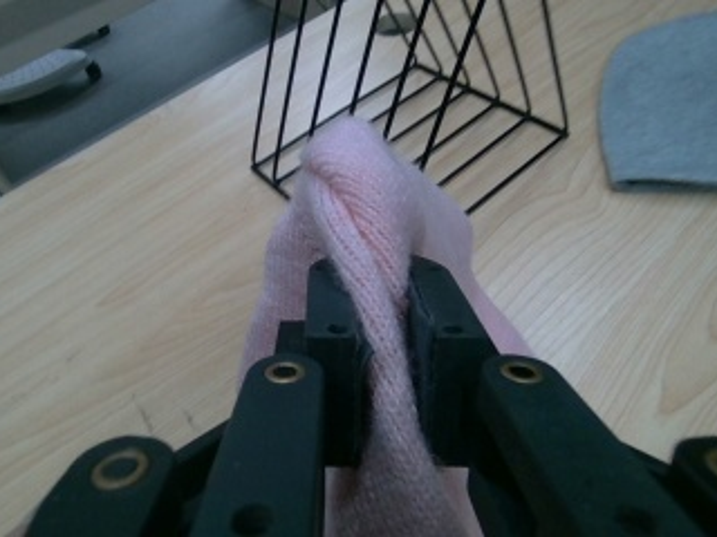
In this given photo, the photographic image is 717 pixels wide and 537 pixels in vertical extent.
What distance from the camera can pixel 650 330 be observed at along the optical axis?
0.28m

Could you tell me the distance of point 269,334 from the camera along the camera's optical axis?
143mm

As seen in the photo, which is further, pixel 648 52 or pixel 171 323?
pixel 648 52

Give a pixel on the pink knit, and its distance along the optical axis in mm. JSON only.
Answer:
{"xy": [359, 211], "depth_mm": 100}

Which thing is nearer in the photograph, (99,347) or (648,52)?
(99,347)

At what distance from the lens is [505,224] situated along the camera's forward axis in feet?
1.09

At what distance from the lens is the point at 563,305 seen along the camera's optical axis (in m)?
0.29

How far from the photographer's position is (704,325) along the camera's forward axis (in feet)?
0.91

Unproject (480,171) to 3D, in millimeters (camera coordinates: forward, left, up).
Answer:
(366, -89, 72)

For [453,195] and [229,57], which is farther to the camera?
[229,57]

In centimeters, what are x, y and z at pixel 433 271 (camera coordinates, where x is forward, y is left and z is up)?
(10.2, -1.5, -0.1)

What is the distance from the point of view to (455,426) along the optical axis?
0.268ft

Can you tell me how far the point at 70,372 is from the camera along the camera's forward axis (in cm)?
29.6

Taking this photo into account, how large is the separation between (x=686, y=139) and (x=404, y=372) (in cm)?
36.6

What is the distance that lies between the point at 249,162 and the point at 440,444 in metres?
0.35

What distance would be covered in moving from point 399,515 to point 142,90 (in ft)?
5.83

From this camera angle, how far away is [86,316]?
0.32 m

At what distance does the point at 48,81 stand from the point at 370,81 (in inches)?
61.61
